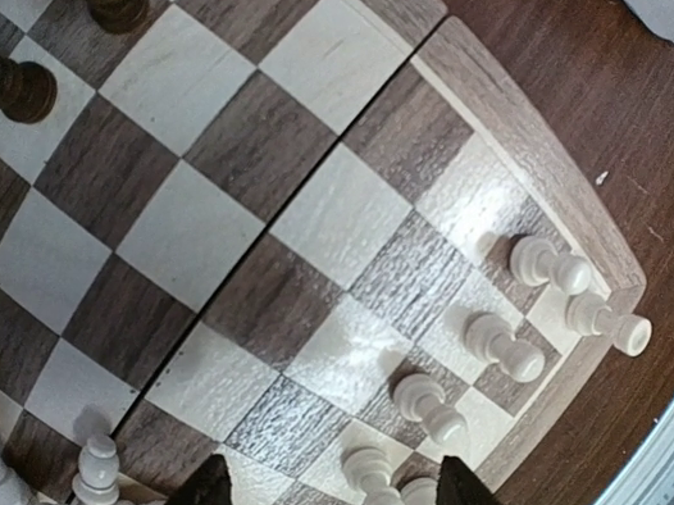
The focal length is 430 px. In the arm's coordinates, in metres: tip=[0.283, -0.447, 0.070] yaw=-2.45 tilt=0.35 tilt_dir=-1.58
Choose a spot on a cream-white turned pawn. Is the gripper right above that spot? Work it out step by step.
Cream-white turned pawn: pixel (491, 341)
Where the gripper would land: (309, 409)
Error right in the image ≈ 0.056 m
Error up in the image ≈ 0.022 m
Image right, in the arm's axes = (cos(yaw), sin(yaw)) = (cos(-2.45), sin(-2.45)) = (-0.770, -0.638)
Image up, in the arm's axes = (-sin(yaw), cos(yaw)) = (0.638, -0.770)
Move = error right · image right + error up · image up = 0.056 · (-0.770, -0.638) + 0.022 · (0.638, -0.770) = (-0.029, -0.053) m
Target = tip + move = (0.283, -0.447) + (-0.029, -0.053) = (0.254, -0.500) m
Length of the move = √((-0.029)² + (-0.053)²) = 0.060 m
Lined up (within 0.02 m)? 0.060 ≥ 0.02, so no
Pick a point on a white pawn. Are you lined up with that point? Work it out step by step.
White pawn: pixel (365, 469)
Where the gripper would land: (309, 409)
Error right in the image ≈ 0.018 m
Error up in the image ≈ -0.021 m
Image right, in the arm's axes = (cos(yaw), sin(yaw)) = (cos(-2.45), sin(-2.45)) = (-0.770, -0.638)
Image up, in the arm's axes = (-sin(yaw), cos(yaw)) = (0.638, -0.770)
Move = error right · image right + error up · image up = 0.018 · (-0.770, -0.638) + (-0.021) · (0.638, -0.770) = (-0.027, 0.005) m
Target = tip + move = (0.283, -0.447) + (-0.027, 0.005) = (0.256, -0.442) m
Length of the move = √((-0.027)² + 0.005²) = 0.027 m
Lined up (within 0.02 m)? 0.027 ≥ 0.02, so no
